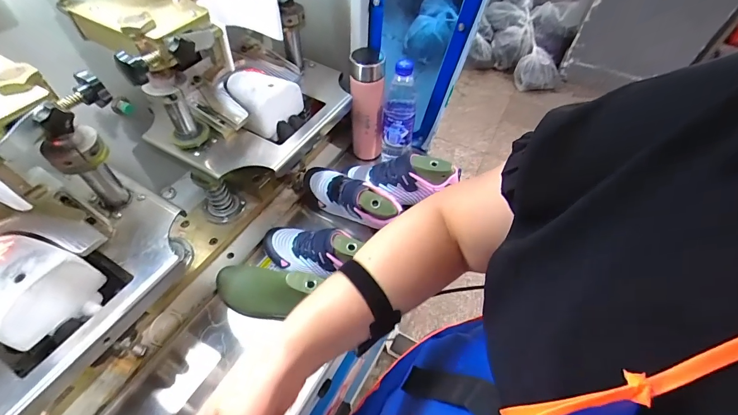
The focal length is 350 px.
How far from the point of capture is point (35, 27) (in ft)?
1.50

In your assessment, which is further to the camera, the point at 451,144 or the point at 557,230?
the point at 451,144

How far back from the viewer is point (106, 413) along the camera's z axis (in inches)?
19.21

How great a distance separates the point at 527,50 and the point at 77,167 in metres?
2.45

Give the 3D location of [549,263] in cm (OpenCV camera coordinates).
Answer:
(11.5, 3.6, 22.5)

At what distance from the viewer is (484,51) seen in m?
2.47

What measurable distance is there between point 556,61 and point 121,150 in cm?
251.3

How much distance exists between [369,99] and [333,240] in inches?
11.04

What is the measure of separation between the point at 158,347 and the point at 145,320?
49 mm

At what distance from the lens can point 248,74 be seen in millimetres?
588

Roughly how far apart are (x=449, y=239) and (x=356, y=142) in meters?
0.47

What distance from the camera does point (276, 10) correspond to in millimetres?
535

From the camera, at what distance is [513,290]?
0.24 meters

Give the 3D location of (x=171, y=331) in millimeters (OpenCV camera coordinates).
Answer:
(-305, 191, 548)

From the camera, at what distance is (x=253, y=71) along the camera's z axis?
59.9 centimetres

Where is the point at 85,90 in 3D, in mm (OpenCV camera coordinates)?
(-284, -118, 355)

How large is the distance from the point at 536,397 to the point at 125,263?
43.8 centimetres

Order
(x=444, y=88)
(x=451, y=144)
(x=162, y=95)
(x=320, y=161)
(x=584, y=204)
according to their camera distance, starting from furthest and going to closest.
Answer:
1. (x=451, y=144)
2. (x=320, y=161)
3. (x=444, y=88)
4. (x=162, y=95)
5. (x=584, y=204)

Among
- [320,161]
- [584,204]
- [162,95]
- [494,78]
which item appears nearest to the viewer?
[584,204]

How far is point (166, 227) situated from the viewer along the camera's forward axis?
0.45 m

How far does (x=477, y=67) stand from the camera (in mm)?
2493

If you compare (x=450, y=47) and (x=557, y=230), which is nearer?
(x=557, y=230)

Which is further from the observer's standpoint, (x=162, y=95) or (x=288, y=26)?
(x=288, y=26)
